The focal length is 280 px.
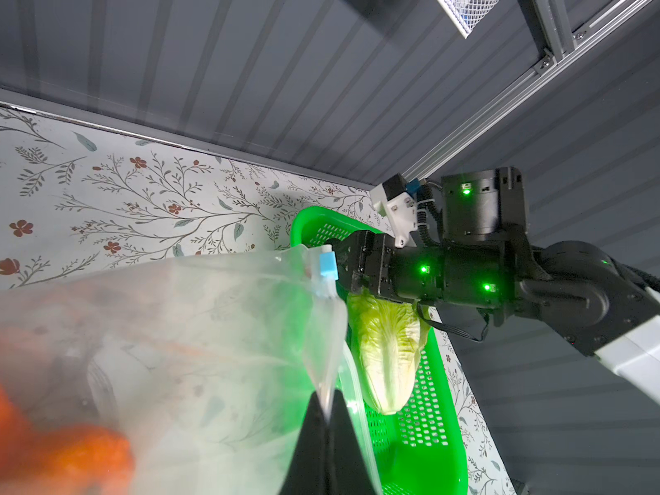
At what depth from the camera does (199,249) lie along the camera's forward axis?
0.378m

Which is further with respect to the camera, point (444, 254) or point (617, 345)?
point (444, 254)

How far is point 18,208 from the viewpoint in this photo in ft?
0.906

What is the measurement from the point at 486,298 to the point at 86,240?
415 millimetres

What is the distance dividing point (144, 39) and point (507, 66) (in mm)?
635

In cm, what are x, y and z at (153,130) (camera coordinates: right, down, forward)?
(-26.9, -16.7, 41.8)

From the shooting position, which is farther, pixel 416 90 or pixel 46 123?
pixel 416 90

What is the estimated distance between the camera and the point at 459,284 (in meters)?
0.267

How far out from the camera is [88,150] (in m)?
0.342

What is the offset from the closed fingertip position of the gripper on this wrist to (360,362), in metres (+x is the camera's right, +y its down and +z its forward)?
(0.046, 0.104, 0.308)

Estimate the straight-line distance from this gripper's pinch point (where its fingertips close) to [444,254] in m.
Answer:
0.231

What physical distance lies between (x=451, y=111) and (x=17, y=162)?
2.382 feet

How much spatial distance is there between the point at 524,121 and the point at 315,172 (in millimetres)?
471

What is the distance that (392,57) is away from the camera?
1.530 feet

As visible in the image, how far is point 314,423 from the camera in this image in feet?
0.253

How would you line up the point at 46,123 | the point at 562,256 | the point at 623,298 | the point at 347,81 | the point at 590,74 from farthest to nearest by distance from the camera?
the point at 590,74 > the point at 347,81 > the point at 46,123 > the point at 562,256 > the point at 623,298

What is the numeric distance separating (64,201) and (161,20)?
0.742ft

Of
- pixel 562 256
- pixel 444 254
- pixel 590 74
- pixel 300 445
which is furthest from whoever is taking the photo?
pixel 590 74

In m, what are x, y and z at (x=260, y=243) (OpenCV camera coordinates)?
(-0.112, -0.006, 0.447)

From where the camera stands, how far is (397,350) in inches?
15.72

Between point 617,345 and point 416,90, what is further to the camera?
point 416,90

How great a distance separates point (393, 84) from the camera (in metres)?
0.514

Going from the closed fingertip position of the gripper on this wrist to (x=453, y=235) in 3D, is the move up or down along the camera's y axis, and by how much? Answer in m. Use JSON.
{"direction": "up", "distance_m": 0.061}

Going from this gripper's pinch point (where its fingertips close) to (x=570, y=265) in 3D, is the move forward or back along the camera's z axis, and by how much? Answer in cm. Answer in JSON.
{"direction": "forward", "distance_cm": 12.1}

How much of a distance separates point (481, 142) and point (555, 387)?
523mm

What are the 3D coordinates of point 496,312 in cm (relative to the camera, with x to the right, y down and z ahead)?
(15.0, 5.4, 25.2)

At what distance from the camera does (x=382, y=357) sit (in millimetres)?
396
